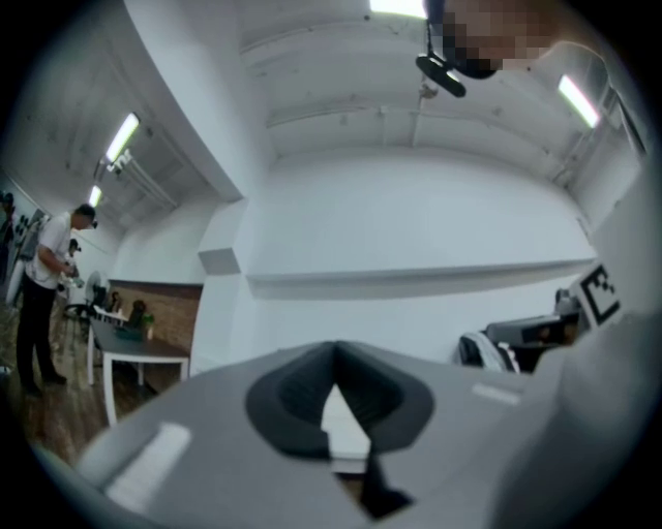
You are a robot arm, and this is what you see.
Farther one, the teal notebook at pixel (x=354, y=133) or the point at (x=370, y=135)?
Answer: Can't see any teal notebook.
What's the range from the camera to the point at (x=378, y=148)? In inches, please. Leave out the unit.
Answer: 60.5
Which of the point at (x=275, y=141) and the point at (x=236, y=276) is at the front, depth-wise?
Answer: point at (x=236, y=276)
